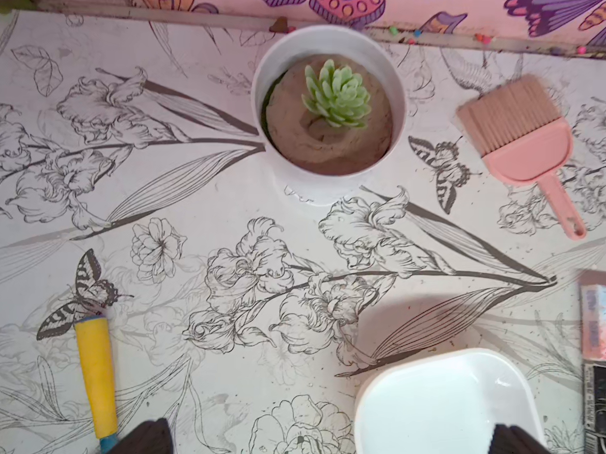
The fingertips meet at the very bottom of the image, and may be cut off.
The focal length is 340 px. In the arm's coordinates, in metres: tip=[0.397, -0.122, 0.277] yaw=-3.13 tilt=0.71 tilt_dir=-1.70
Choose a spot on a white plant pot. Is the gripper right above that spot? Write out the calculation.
White plant pot: at (315, 39)
Going straight down, the gripper lands at: (305, 365)
Gap right in the image ≈ 0.002 m
Gap up in the image ≈ 0.261 m
Image right, in the arm's axes = (cos(yaw), sin(yaw)) = (cos(-3.13), sin(-3.13)) = (-1.000, -0.012)
Image up, in the arm's axes = (-sin(yaw), cos(yaw)) = (0.012, -1.000)
Move = gap right * image right + gap up * image up = 0.002 * (-1.000, -0.012) + 0.261 * (0.012, -1.000) = (0.001, -0.261) m
Goal = tip + move = (0.397, -0.122) + (0.001, -0.261) = (0.398, -0.383) m
Distance to move = sqrt(0.001^2 + (-0.261)^2) = 0.261 m
Lined up (within 0.02 m)? 0.261 >= 0.02, so no
